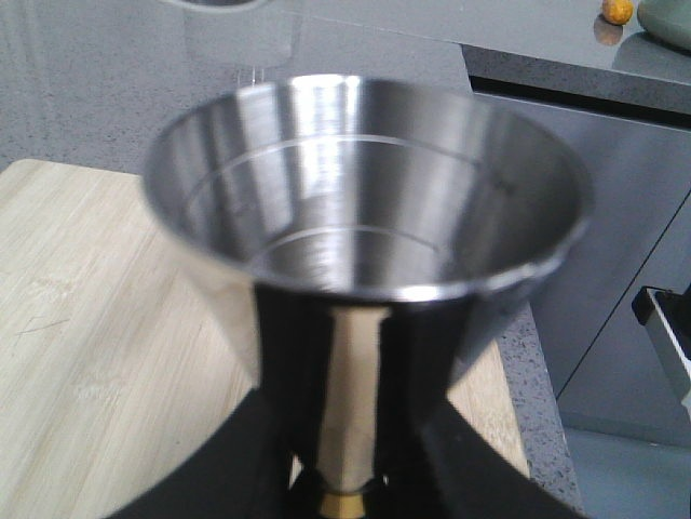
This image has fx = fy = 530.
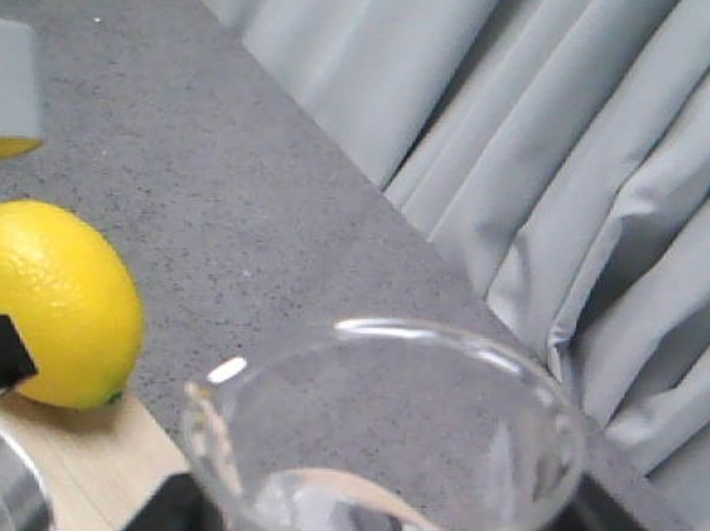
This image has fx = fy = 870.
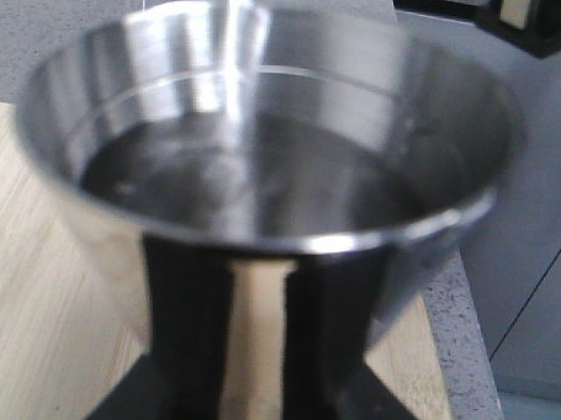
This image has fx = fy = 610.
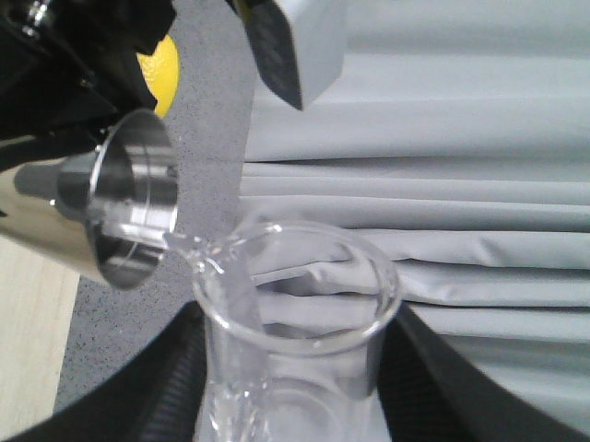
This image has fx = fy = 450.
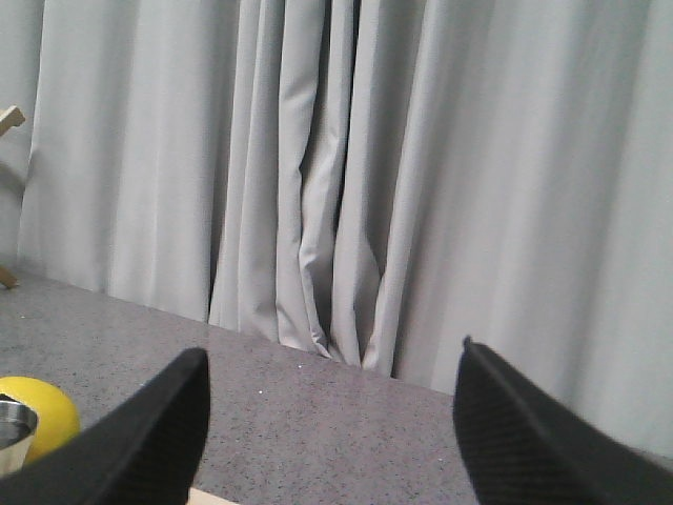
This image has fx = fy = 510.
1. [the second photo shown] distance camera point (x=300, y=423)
Roughly 127 millimeters.
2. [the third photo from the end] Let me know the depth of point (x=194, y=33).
Roughly 73 millimeters.
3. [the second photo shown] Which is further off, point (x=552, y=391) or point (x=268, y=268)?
Point (x=268, y=268).
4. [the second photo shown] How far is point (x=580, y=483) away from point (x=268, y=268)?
Roughly 435 millimeters.
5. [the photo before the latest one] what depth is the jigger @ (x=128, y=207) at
Roughly 124 millimeters.
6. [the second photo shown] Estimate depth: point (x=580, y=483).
Roughly 108 millimeters.
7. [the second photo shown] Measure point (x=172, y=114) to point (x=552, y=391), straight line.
Roughly 524 millimeters.
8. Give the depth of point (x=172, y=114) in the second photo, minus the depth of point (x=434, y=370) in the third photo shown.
369 millimeters.
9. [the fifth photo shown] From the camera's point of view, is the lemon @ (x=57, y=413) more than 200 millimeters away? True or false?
True.
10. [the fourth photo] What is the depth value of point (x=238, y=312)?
Roughly 125 millimeters.
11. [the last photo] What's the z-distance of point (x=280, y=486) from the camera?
Roughly 445 millimeters.
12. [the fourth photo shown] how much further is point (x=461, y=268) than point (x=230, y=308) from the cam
Roughly 464 millimeters.
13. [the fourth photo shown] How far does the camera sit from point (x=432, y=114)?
Roughly 636 millimeters.
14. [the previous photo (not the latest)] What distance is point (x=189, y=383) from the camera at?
Roughly 95 millimeters.
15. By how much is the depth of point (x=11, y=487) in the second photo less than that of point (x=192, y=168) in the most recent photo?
602 millimeters.
